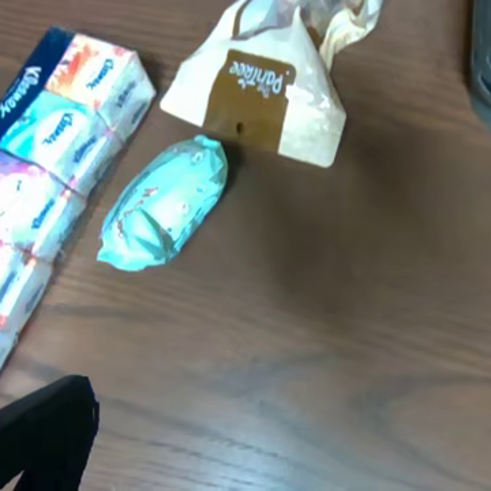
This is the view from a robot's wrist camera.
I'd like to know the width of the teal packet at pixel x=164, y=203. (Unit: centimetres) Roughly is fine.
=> About 6 cm
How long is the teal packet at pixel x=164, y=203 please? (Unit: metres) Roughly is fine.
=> About 0.11 m
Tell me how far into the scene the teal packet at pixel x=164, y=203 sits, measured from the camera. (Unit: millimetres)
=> About 304 mm
